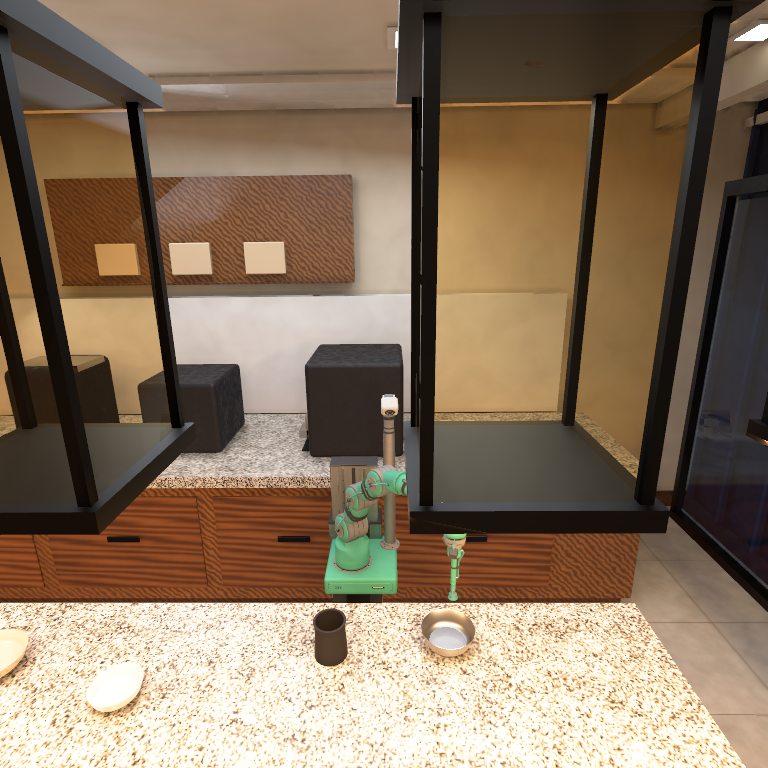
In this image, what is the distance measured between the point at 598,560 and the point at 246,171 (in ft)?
11.718

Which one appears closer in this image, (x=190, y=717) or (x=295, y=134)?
(x=190, y=717)

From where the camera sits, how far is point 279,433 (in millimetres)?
3502

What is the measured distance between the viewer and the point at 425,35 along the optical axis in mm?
444

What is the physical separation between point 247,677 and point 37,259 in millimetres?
1464

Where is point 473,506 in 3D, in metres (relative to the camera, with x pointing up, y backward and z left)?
(-0.145, -0.574, -0.106)

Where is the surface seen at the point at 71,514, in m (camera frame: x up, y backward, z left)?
(-0.154, -0.573, 0.369)

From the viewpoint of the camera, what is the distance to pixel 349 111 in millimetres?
3438

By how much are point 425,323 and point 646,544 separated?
395.3 cm

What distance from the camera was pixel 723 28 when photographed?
439mm

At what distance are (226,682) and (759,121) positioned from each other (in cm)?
443.4

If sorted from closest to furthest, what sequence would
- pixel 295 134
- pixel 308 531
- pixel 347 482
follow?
pixel 347 482 → pixel 308 531 → pixel 295 134

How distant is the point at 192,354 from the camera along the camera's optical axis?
12.494ft

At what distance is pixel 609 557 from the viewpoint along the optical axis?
117.87 inches

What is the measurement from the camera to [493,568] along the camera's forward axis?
3.013 m

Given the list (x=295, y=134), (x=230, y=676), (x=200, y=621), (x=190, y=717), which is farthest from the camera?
(x=295, y=134)

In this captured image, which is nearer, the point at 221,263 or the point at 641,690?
the point at 641,690

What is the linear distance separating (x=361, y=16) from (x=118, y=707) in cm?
276.6

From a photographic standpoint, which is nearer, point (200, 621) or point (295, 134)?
point (200, 621)

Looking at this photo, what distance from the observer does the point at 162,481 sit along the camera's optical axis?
2861mm

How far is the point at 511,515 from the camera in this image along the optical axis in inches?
22.23

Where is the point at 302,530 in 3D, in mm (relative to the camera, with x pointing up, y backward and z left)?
(-893, -2959, 497)

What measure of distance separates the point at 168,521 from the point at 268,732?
1.891 metres
